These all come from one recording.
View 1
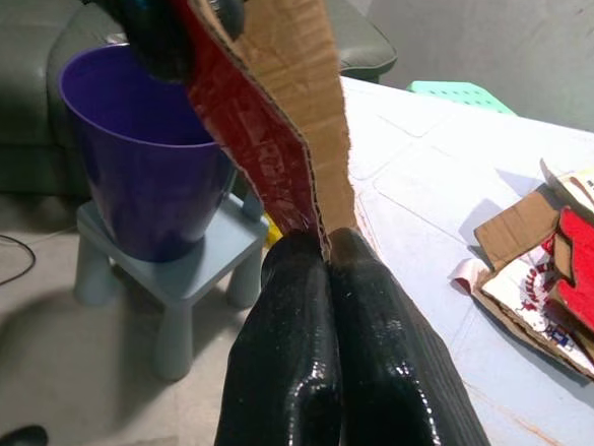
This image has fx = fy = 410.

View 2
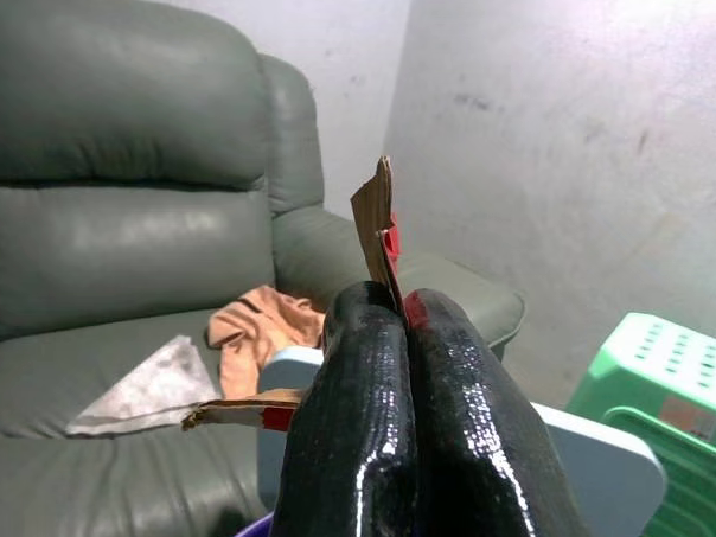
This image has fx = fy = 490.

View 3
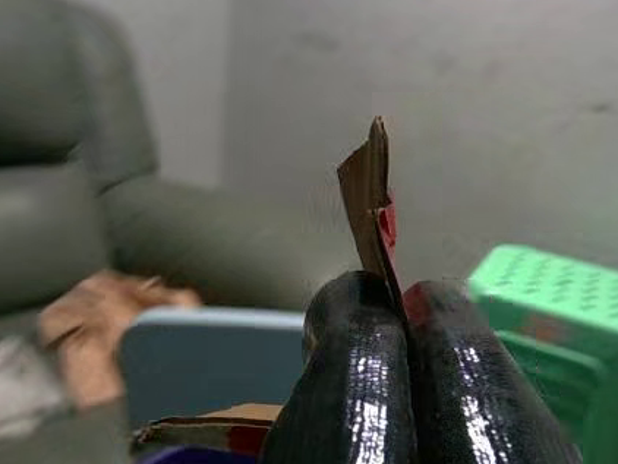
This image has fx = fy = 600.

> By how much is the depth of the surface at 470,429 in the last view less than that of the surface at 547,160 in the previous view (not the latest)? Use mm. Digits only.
1019
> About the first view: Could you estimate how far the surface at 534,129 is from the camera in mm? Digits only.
506
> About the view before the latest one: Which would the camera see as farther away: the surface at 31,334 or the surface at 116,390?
surface at 31,334
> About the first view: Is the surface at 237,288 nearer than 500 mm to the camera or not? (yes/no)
No
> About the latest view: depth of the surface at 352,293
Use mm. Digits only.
86
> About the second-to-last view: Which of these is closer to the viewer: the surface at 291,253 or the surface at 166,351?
surface at 166,351
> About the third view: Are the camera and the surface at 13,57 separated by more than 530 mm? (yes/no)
Yes
